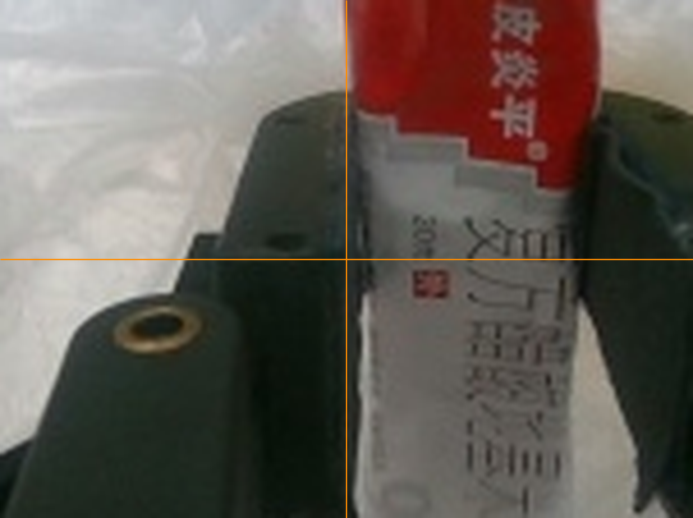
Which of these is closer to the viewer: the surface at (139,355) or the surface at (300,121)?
the surface at (139,355)

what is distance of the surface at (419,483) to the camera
approximately 11.9 cm

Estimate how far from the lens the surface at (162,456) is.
approximately 6.5 cm

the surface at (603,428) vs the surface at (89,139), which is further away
the surface at (89,139)

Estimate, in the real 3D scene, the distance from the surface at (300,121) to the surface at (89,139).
approximately 11.5 cm

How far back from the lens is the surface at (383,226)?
approximately 10.5 cm

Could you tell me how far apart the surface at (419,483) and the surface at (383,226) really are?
approximately 3.4 cm

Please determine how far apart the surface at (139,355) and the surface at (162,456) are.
approximately 1.2 cm

